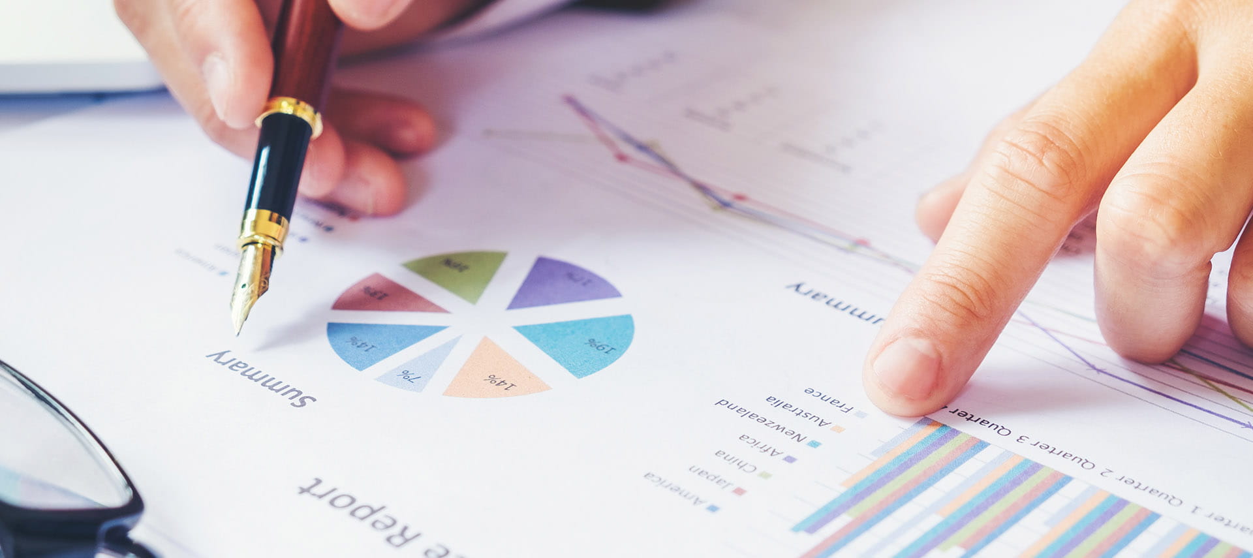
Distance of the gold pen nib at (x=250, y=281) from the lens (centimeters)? 28.2 cm
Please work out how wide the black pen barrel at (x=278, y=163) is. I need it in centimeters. 1.0 cm
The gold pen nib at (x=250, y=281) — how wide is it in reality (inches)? 0.3 in
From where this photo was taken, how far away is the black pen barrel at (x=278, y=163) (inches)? 11.8 in
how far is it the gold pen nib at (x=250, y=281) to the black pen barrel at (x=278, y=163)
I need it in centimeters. 3.0 cm
